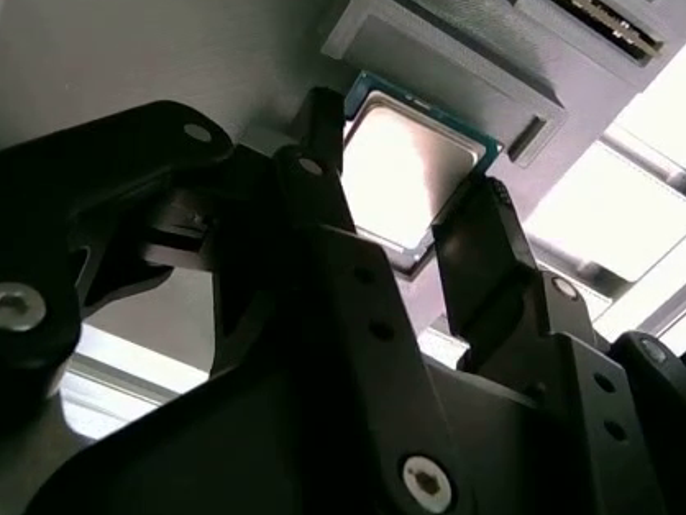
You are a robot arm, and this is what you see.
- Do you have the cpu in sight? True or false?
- true
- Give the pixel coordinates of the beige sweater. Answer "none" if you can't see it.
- none
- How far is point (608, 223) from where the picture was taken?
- about 0.189 m
